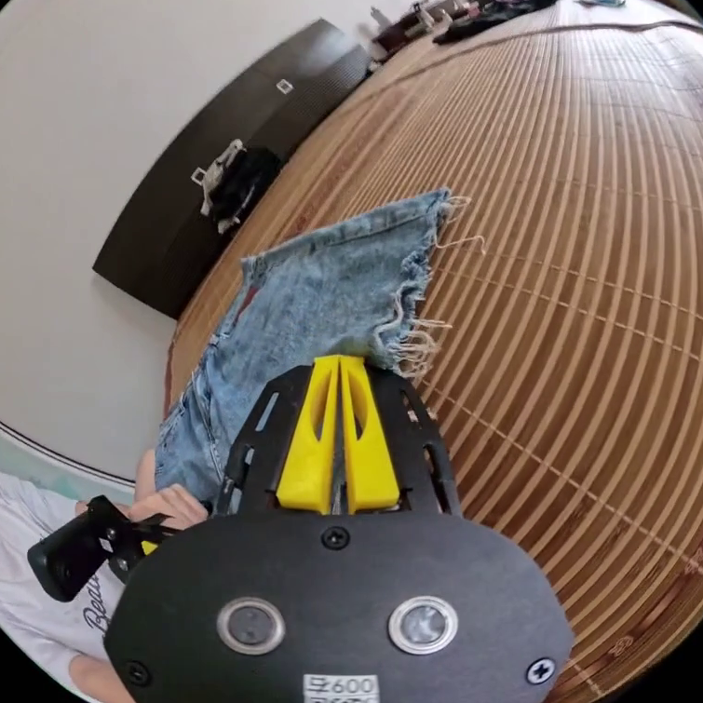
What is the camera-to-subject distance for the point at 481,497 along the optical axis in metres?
0.108

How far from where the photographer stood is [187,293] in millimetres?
1324

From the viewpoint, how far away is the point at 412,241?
20.3cm

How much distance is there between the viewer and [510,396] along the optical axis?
0.118 meters

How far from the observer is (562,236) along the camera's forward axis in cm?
11.7

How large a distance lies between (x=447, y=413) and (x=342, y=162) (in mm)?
513

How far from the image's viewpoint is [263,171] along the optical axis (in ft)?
2.876

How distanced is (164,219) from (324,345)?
1525 mm

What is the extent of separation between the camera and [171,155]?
976mm

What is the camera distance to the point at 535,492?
9.2 cm

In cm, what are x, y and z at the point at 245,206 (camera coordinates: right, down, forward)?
(-43.2, -58.4, 90.1)

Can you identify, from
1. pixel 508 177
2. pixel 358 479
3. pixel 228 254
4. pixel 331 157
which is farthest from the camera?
pixel 228 254

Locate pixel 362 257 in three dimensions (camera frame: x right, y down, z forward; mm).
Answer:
(12, -93, 248)

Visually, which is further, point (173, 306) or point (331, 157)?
point (173, 306)

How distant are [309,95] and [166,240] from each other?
1274 mm

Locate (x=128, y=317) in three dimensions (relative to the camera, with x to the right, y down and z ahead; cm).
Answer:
(-135.3, -17.3, 122.7)

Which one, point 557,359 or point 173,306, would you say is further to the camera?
point 173,306

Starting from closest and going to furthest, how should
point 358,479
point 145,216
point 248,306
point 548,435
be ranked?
1. point 358,479
2. point 548,435
3. point 248,306
4. point 145,216

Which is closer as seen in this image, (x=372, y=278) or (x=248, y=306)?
(x=372, y=278)

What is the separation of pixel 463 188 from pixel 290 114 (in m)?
1.664

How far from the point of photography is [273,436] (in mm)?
75

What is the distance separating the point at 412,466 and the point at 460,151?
0.954ft

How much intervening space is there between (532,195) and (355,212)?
222mm
